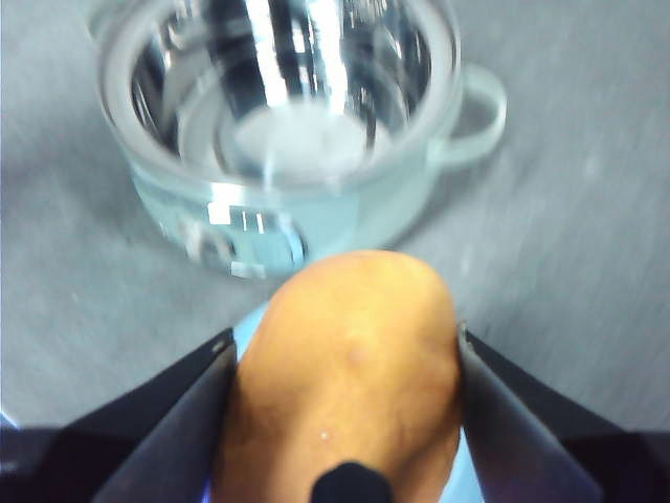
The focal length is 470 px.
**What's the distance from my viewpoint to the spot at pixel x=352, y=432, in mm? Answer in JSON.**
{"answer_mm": 92}

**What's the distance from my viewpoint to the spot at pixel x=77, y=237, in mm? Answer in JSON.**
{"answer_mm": 403}

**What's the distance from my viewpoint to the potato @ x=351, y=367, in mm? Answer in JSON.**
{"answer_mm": 99}

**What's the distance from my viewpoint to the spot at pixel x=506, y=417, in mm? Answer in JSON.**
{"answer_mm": 95}

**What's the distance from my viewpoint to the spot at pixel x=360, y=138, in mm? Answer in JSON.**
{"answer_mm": 406}

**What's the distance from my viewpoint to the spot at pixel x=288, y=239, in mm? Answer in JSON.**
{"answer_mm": 293}

